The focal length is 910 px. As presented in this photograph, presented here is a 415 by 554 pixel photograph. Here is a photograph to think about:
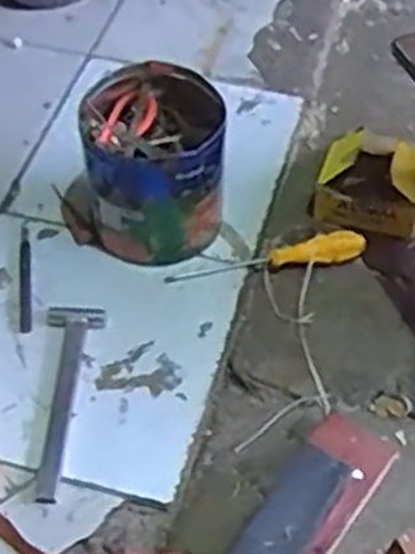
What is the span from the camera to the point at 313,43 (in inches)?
50.00

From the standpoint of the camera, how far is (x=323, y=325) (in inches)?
37.57

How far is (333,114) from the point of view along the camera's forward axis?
117.7 cm

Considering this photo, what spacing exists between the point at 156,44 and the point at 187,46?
5.0cm

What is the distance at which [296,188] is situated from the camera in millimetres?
1091

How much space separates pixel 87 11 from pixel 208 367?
621 mm

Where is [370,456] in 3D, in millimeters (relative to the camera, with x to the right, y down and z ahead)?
(151, 167, 840)

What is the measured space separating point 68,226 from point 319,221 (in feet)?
0.92

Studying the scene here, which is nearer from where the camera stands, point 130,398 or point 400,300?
point 130,398

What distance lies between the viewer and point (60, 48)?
1300 mm

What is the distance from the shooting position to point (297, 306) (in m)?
0.97

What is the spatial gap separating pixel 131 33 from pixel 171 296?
0.47 m

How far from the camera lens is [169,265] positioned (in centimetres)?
97.7

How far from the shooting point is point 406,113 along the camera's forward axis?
3.982 ft

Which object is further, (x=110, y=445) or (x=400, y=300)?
(x=400, y=300)

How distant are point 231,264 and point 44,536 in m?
0.36

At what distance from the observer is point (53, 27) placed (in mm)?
1279

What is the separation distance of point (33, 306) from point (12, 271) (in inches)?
2.22

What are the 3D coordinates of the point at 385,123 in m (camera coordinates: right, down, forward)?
(0.233, -0.199, 1.203)

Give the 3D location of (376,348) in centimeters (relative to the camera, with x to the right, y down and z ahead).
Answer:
(17.4, 7.4, 93.2)
